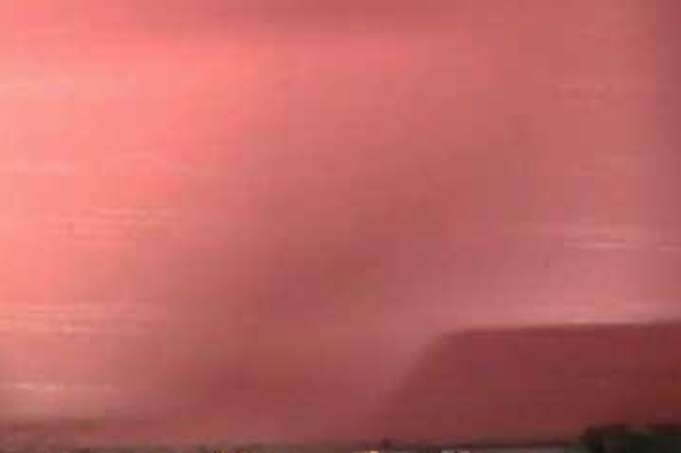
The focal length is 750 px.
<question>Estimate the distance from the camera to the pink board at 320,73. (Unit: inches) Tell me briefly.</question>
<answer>About 2.3 inches.</answer>
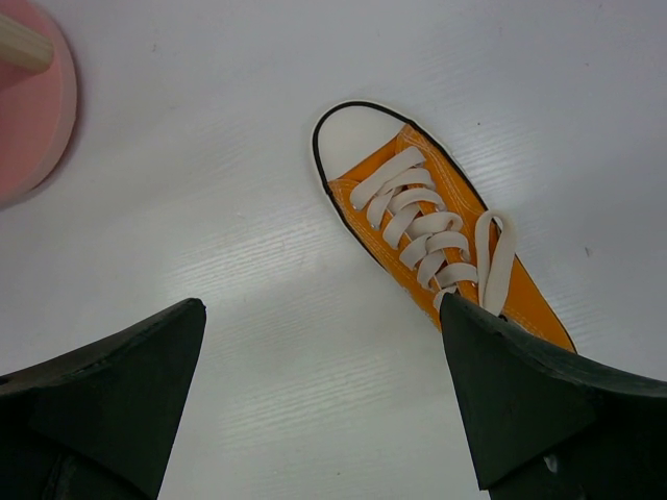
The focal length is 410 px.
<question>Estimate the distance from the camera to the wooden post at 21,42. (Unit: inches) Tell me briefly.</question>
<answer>About 11.6 inches.</answer>
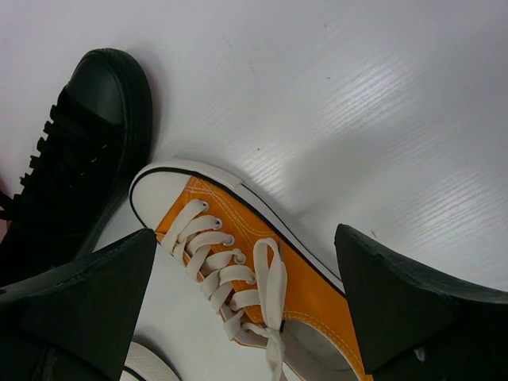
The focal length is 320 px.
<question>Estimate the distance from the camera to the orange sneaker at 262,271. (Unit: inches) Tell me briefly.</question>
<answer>About 8.8 inches.</answer>
